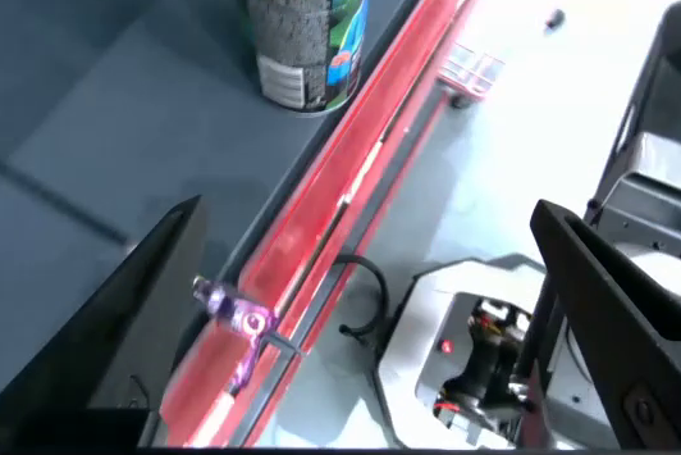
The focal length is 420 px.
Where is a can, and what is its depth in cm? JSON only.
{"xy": [306, 24], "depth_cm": 19.1}
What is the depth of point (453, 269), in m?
1.020
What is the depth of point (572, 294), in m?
0.108
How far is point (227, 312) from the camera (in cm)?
20.9
